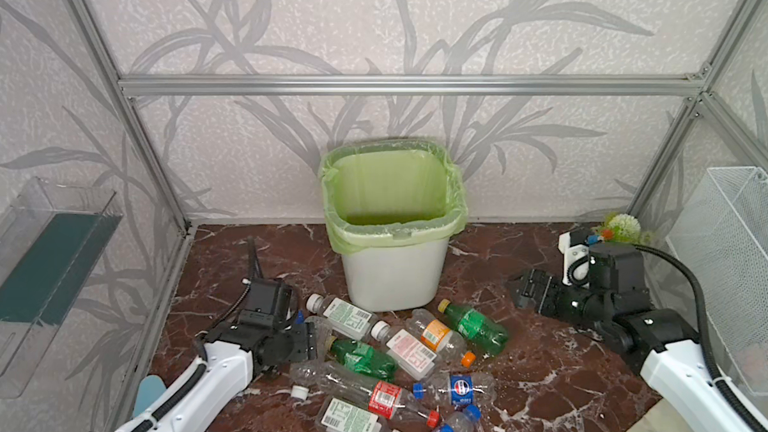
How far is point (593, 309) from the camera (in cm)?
65.7
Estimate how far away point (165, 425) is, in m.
0.466
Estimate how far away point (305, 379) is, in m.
0.912
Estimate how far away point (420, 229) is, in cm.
80.4
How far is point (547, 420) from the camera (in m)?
0.905
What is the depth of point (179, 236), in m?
1.280
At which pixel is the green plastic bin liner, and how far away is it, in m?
(374, 192), 1.053 m
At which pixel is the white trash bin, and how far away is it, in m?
(387, 279), 1.011 m
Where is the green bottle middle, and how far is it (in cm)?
(362, 357), 94.2 cm
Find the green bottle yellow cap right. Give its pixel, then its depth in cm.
(487, 336), 96.5 cm
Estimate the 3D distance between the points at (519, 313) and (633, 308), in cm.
45.6
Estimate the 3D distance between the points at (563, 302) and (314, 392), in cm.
50.9
